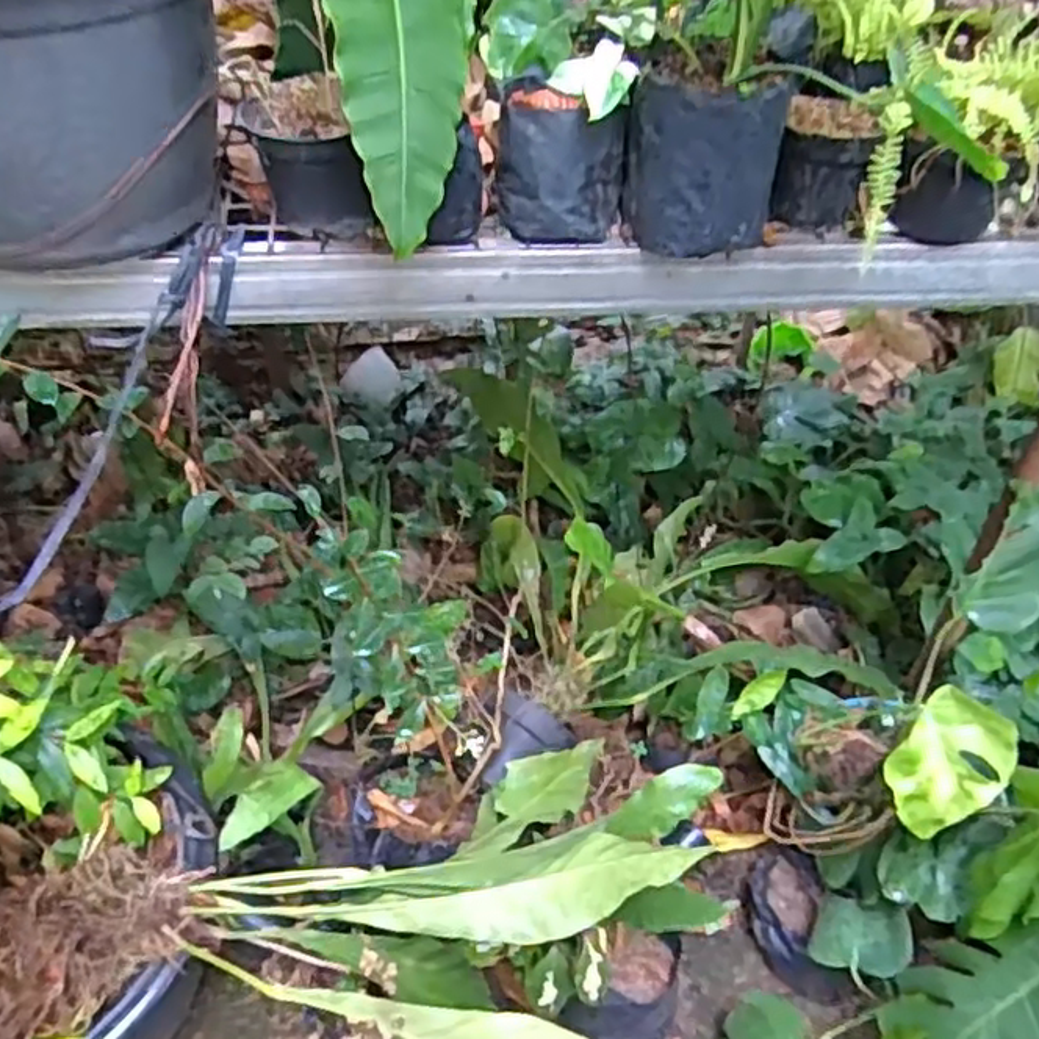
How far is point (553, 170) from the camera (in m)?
0.863
